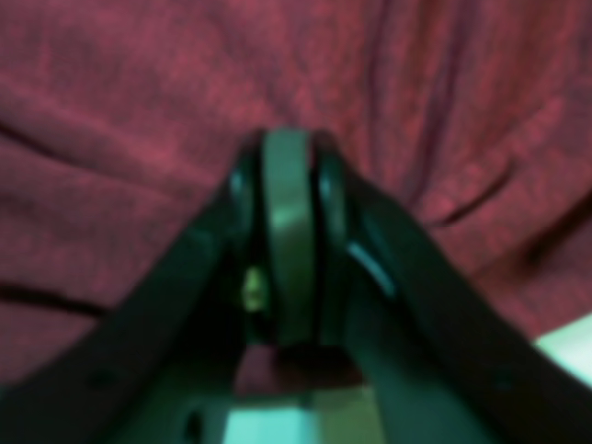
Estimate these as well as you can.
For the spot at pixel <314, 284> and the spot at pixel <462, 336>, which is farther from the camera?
Ranking the spot at pixel <314, 284> and the spot at pixel <462, 336> by depth, the farther comes out as the spot at pixel <314, 284>.
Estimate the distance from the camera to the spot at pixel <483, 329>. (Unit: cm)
The picture puts the spot at pixel <483, 329> at a depth of 6.5 centimeters.
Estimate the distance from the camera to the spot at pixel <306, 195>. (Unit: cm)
The spot at pixel <306, 195> has a depth from the camera of 9.2 centimeters.
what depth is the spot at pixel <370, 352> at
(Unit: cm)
The distance between the lens and the spot at pixel <370, 352> is 8.7 centimeters.
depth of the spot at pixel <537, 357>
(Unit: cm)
The distance from the camera to the spot at pixel <537, 357> is 6.2 centimeters.
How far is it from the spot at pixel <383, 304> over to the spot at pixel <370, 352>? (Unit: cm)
The actual distance between the spot at pixel <383, 304> and the spot at pixel <370, 352> is close to 1.3 centimeters.
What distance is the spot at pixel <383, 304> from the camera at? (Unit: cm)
In this image, the depth of the spot at pixel <383, 304> is roughly 7.9 centimeters.
